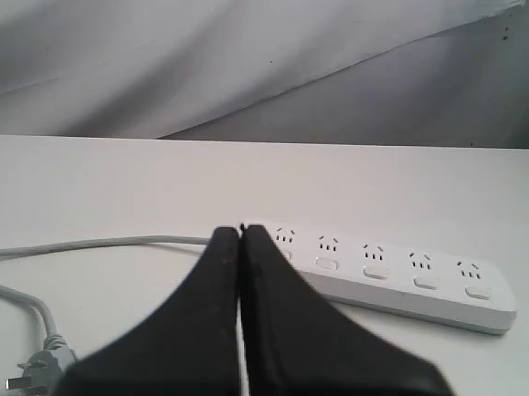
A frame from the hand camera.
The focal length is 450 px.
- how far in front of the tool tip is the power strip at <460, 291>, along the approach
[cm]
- 21.4 centimeters
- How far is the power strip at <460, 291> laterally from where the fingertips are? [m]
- 0.187 meters to the right
